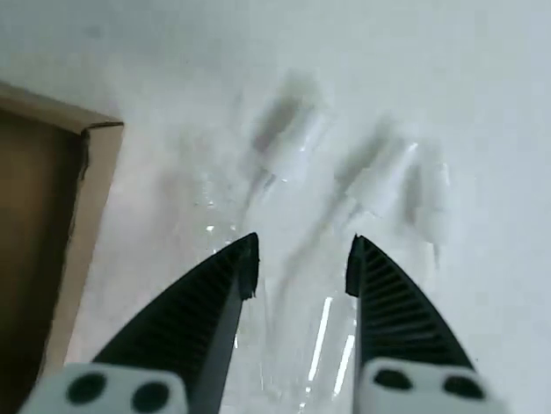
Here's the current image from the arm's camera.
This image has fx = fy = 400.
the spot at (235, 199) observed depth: 22.1 cm
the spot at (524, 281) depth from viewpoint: 24.3 cm
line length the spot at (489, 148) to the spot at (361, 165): 7.6 cm
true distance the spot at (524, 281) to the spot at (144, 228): 23.0 cm
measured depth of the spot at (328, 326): 23.8 cm
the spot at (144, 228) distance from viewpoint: 22.0 cm
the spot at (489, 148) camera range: 22.8 cm
